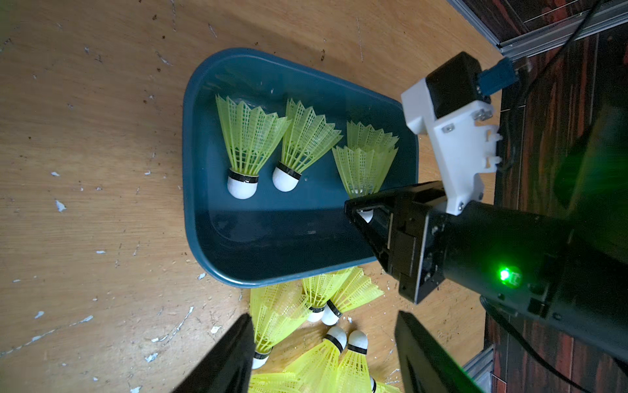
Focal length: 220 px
Alignment to the shuttlecock at (253,131), two components please: lateral and vertical. No need to be exact. Left by 5 cm, up by 5 cm.
sideways move needed to align with the blue box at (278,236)? No need to be exact. Left by 5 cm.
How far in front of the tool tip does the shuttlecock at (253,131) sit along the gripper's axis, ignoring sideways offset? No need to be exact. 12 cm.
